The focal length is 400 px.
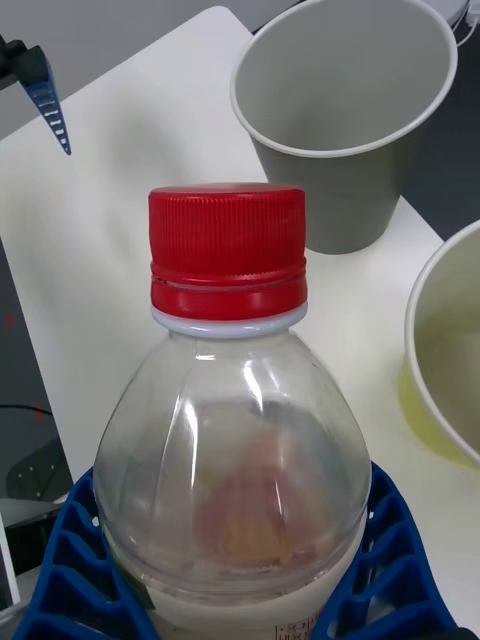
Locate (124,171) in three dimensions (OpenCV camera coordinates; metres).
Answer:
(-0.205, -0.279, 0.721)

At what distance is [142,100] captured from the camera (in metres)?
0.776

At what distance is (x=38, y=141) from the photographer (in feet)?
2.653

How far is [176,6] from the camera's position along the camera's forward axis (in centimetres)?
160.3

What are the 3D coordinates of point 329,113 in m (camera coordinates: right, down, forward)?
(0.126, -0.282, 0.524)

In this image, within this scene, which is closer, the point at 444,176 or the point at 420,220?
the point at 420,220

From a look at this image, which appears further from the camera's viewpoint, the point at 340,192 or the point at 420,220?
the point at 420,220

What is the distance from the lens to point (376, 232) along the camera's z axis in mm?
517

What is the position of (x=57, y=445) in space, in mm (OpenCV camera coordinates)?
(-546, 375, 1195)

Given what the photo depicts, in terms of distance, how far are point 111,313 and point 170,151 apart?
32.0cm

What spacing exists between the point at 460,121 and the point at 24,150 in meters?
1.464

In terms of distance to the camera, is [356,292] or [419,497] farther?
[356,292]

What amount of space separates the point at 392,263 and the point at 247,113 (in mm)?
272

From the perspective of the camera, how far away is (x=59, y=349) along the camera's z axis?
61.5 centimetres

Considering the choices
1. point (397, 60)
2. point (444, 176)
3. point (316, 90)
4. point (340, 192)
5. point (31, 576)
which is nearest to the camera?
point (340, 192)

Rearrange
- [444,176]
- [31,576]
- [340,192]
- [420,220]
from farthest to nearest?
[444,176] > [31,576] > [420,220] > [340,192]

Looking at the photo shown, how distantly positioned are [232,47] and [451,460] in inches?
31.63

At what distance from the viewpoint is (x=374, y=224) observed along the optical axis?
19.13 inches

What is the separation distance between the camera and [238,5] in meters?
1.760

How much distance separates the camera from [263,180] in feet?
2.094

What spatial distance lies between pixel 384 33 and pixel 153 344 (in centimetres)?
47.3

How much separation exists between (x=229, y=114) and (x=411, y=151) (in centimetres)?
43.5

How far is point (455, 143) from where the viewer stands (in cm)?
140.6
